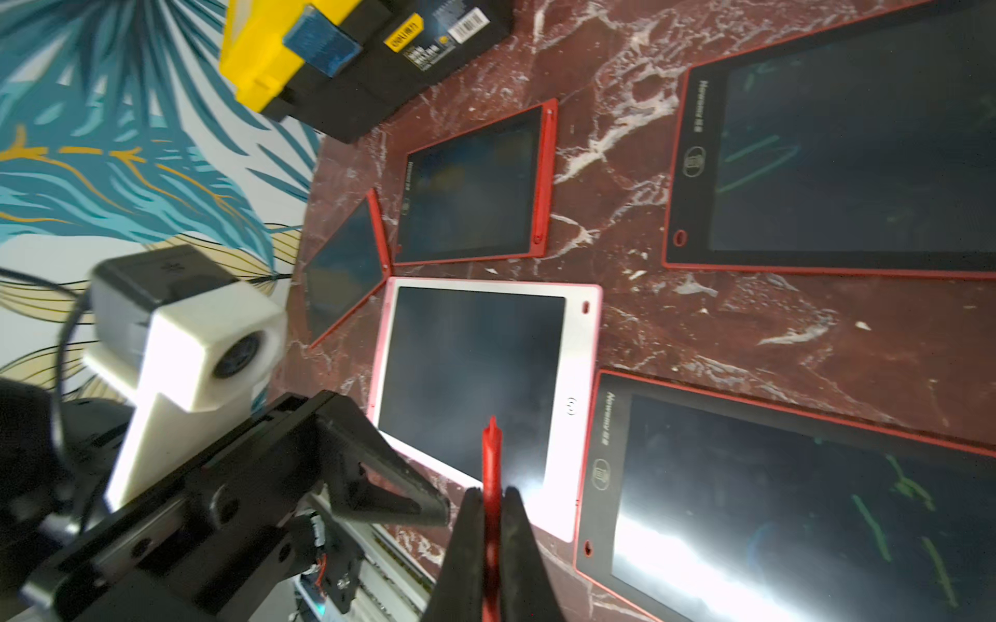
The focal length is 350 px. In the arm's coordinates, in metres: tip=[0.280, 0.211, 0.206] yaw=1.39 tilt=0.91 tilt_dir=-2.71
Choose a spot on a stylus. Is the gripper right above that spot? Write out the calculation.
Stylus: at (491, 448)
Spot straight below the gripper: (656, 441)
Offset right in the picture: about 0.008 m (measured parallel to the ground, though from here the point appears left of the landing spot)
Offset up in the picture: about 0.015 m
Picture right, in the arm's axes = (cos(yaw), sin(yaw)) = (cos(1.39), sin(1.39)) = (0.180, 0.984)
Picture up, in the arm's axes = (-sin(yaw), cos(yaw)) = (-0.984, 0.180)
Move = offset right * picture right + offset up * picture up = 0.008 * (0.180, 0.984) + 0.015 * (-0.984, 0.180) = (-0.013, 0.011) m
New position = tip + move = (0.280, 0.211) + (-0.013, 0.011) = (0.267, 0.222) m
Length of the move = sqrt((-0.013)^2 + 0.011^2) = 0.017 m
Lined up (within 0.02 m)? 0.017 < 0.02, so yes
